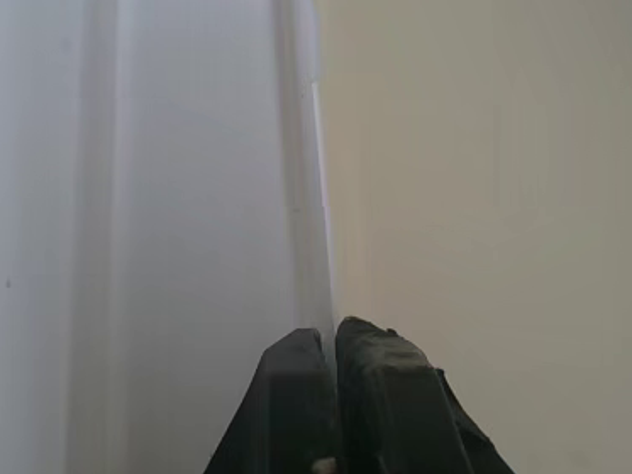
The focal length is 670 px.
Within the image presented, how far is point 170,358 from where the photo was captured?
115 mm

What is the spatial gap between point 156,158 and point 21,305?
0.037 meters

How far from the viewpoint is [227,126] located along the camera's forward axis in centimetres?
13.1

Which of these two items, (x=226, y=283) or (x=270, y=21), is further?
(x=270, y=21)

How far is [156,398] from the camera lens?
0.112 metres

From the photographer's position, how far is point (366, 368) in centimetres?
7.6

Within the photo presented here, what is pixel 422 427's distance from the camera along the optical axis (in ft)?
0.222

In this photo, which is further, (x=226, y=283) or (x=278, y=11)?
(x=278, y=11)

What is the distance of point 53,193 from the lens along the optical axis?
12.5 cm

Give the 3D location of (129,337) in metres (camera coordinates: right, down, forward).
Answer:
(-0.033, 0.018, 0.116)

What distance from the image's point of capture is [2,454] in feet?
0.356

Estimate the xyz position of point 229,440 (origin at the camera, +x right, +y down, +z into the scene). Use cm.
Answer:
(-0.9, 2.1, 6.7)

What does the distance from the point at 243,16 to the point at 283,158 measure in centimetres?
3.3

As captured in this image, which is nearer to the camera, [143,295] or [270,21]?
[143,295]

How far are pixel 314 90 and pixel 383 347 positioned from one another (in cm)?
6.8

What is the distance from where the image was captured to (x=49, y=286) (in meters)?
0.119

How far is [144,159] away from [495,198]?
6.7cm

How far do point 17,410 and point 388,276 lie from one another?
6.9 cm

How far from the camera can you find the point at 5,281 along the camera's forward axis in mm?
119

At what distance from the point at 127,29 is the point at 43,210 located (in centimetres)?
4.2

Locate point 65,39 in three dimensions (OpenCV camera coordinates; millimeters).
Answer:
(-51, -40, 137)
